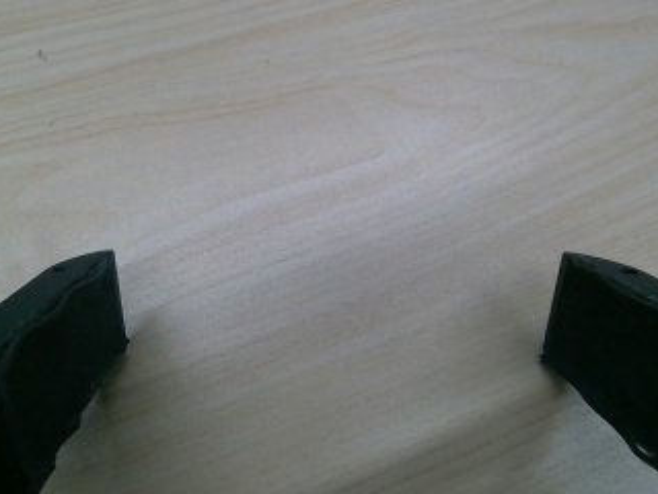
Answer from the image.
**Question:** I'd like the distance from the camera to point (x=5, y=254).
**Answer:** Roughly 10.2 cm.

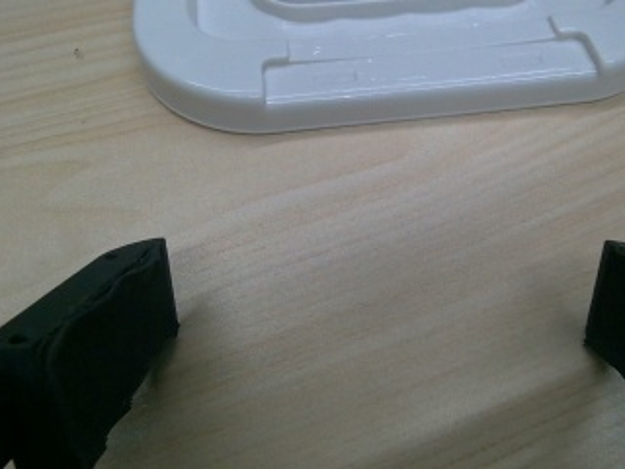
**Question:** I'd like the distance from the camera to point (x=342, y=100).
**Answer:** Roughly 11.4 cm.

